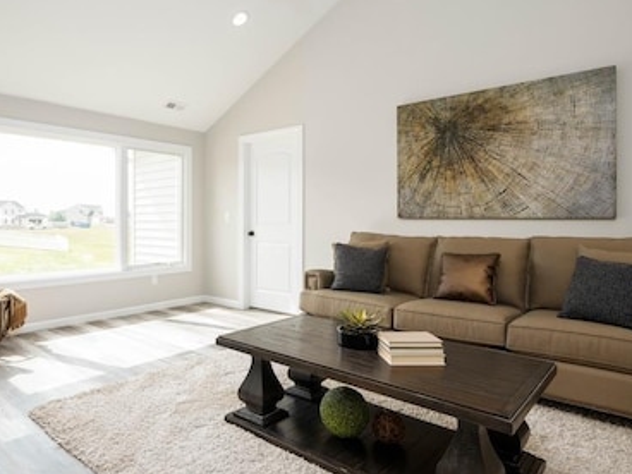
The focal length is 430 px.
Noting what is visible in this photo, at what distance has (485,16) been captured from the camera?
390 centimetres

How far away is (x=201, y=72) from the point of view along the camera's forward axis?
15.0 ft

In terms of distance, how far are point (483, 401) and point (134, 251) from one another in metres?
4.42

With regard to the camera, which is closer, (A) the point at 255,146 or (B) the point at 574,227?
(B) the point at 574,227

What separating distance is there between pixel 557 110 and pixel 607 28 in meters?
0.60

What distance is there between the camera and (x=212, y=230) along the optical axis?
5.72 metres

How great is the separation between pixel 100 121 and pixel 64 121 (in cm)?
41

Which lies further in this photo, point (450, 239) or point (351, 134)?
point (351, 134)

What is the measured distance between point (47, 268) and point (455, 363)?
398cm

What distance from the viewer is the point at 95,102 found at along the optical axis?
4.29 metres

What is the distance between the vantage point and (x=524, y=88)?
3.71 meters

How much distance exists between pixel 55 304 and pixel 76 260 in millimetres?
564

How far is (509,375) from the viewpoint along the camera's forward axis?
200 cm

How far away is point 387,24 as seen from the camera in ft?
14.2

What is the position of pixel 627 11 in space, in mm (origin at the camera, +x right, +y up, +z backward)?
(2054, 1540, -3396)

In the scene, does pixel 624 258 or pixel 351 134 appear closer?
pixel 624 258

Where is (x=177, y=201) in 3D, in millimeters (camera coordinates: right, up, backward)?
(-1874, 467, -5482)

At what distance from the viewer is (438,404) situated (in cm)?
167

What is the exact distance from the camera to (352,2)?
4512mm

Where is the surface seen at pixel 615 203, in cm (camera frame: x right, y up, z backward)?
(202, 23, -345)

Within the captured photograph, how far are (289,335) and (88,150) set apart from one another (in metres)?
3.56

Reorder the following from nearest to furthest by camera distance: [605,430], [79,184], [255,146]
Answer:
[605,430], [79,184], [255,146]

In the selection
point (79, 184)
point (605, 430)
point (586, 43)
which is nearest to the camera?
point (605, 430)
